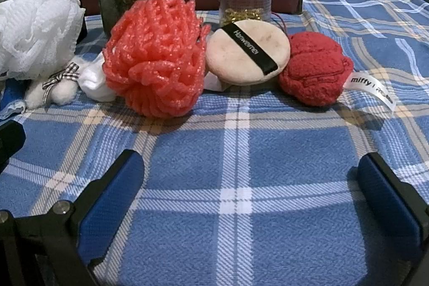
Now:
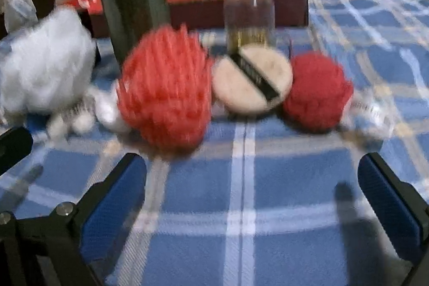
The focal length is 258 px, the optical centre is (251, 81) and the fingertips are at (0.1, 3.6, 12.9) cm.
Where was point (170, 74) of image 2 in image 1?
[164, 35]
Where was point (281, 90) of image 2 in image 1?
[278, 62]
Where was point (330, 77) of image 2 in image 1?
[329, 53]
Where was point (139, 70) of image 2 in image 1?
[129, 31]
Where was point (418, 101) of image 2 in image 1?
[415, 87]
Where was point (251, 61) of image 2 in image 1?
[247, 33]
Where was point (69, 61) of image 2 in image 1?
[55, 24]
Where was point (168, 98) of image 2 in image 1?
[160, 59]
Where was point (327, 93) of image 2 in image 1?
[326, 68]
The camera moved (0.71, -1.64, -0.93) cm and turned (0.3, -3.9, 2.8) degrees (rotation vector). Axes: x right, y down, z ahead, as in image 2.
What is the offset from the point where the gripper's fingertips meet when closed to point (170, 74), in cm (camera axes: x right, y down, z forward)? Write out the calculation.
Match in image 1: (164, 35)
Lens distortion: small
Corrected for the turn = (164, 35) rotated by (-0.3, 3.9, -2.8) degrees = (181, 41)
Shift in y = 41 − 74 = -33 px
Pixels from centre = 41 − 81 = -40 px
Depth = (focal length × move down − pixels from centre × move ahead) ÷ shift = (258 × (-1.64) − (-40) × (-0.93)) ÷ (-33) = (-423.12 − 37.2) ÷ (-33) = -460.32 ÷ (-33) = 13.9 cm
Right of the camera = (x − centre x) × depth ÷ focal length = (170 − 251) × 13.9 ÷ 258 = -4.4 cm
Down from the camera = (y − centre y) × depth ÷ focal length = (74 − 81) × 13.9 ÷ 258 = -0.4 cm
From the fingertips = (right, down, depth) − fingertips = (-4.4, -0.4, 13.9) − (0.1, 3.6, 12.9) = (-4.5, -4.0, 1.0) cm
If I closed now, would that point be between the fingertips? no
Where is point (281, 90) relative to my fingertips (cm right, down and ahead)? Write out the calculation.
Match in image 1: (278, 62)
Lens distortion: small
Corrected for the turn = (278, 62) rotated by (-0.3, 3.9, -2.8) degrees = (295, 61)
Shift in y = 61 − 90 = -29 px
Pixels from centre = 61 − 81 = -20 px
Depth = (focal length × move down − pixels from centre × move ahead) ÷ shift = (258 × (-1.64) − (-20) × (-0.93)) ÷ (-29) = (-423.12 − 18.6) ÷ (-29) = -441.72 ÷ (-29) = 15.2 cm
Right of the camera = (x − centre x) × depth ÷ focal length = (281 − 251) × 15.2 ÷ 258 = 1.8 cm
Down from the camera = (y − centre y) × depth ÷ focal length = (90 − 81) × 15.2 ÷ 258 = 0.5 cm
From the fingertips = (right, down, depth) − fingertips = (1.8, 0.5, 15.2) − (0.1, 3.6, 12.9) = (1.7, -3.1, 2.3) cm
If I closed now, would that point be between the fingertips? no
